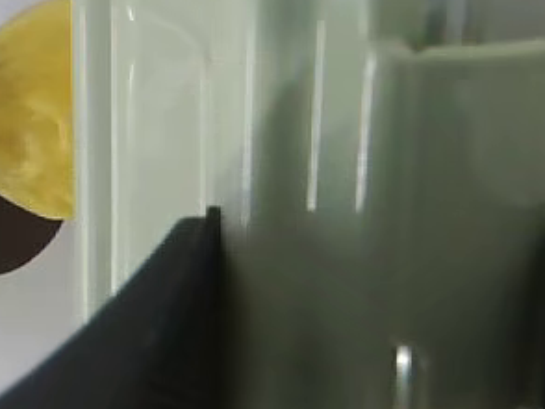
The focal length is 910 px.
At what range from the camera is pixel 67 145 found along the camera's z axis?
270mm

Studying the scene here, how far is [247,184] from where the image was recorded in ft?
0.353

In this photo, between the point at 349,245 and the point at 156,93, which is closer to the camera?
the point at 349,245

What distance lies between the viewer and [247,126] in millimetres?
106

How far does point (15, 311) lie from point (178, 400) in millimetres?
279

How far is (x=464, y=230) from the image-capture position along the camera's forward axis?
97mm

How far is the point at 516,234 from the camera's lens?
101 mm

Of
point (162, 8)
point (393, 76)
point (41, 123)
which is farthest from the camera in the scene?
point (41, 123)

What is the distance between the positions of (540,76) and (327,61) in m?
0.023

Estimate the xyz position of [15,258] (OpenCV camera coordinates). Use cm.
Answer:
(-9.1, 1.8, 35.0)

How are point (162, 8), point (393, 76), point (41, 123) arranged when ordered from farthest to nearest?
point (41, 123)
point (162, 8)
point (393, 76)

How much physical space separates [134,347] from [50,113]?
18.9 centimetres

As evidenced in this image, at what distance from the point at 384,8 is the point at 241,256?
36 mm

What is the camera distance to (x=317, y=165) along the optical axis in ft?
0.326

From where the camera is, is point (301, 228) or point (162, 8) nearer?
point (301, 228)

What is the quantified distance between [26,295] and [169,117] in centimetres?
24.1

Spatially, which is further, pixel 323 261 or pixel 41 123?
pixel 41 123

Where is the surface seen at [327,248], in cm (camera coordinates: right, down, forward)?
(0.6, 0.5, 9.9)

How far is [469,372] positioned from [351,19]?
0.137ft

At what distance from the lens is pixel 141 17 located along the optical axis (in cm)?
13.3

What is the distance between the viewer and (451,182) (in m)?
0.094

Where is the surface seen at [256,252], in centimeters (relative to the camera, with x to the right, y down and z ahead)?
(-0.2, 0.5, 10.8)

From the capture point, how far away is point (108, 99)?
0.478 feet
